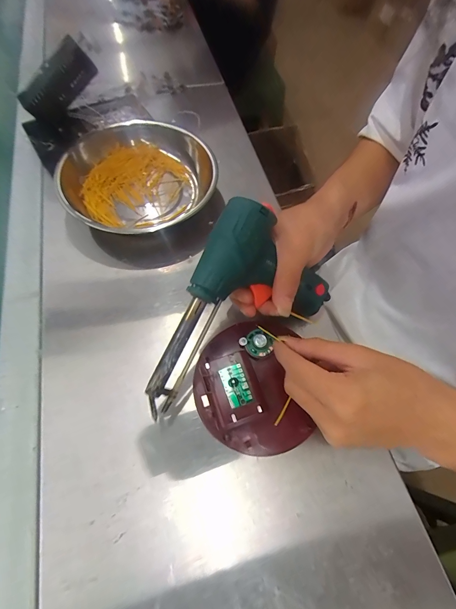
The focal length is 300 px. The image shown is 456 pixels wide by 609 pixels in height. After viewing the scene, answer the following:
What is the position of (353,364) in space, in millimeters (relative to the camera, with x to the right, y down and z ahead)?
(94, 45, 227)

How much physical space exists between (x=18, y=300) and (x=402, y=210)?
0.401m

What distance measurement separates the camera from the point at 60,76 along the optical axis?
1.156 feet

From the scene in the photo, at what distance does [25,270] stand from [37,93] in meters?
0.206

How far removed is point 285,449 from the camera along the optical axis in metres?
0.264

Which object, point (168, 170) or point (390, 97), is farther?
point (168, 170)

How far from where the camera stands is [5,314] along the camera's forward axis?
0.304 meters

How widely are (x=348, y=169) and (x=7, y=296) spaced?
0.392 metres

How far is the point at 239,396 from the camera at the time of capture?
0.269 m

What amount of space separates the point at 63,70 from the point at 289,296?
0.368 meters

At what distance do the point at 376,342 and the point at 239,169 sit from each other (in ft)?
1.005

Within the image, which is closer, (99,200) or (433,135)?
(433,135)

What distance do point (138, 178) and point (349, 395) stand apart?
37.7 centimetres

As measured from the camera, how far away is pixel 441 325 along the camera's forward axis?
295mm

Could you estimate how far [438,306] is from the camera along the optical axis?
293 mm

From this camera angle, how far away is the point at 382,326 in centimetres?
37.2

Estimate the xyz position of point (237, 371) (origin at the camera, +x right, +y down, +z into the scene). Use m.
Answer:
(0.009, 0.062, 0.278)

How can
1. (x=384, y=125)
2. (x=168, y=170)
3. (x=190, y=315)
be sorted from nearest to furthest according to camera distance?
(x=190, y=315)
(x=384, y=125)
(x=168, y=170)

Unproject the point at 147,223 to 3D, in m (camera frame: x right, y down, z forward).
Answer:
(-0.102, -0.102, 0.378)

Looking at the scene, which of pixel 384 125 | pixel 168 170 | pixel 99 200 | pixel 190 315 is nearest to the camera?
pixel 190 315

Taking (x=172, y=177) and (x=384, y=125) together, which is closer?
(x=384, y=125)

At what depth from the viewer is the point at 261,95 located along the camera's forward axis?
112.5 centimetres

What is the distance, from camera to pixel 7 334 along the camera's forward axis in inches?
11.70
